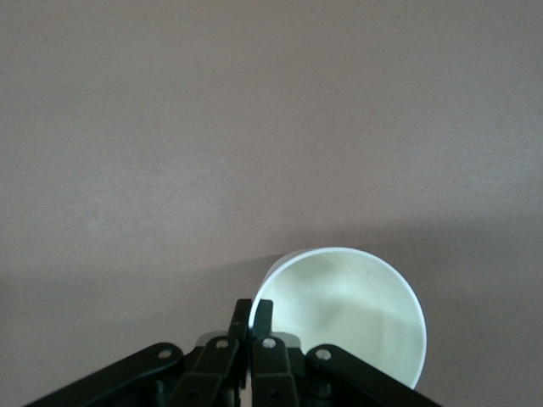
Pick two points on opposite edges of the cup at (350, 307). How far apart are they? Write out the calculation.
Actual size: about 8.3 cm
Endpoints: (264, 279), (426, 332)
Size in the image = sqrt((426 - 264)^2 + (332 - 279)^2) = 170 px
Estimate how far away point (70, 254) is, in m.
0.241
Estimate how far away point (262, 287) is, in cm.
14.9
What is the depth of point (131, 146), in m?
0.243
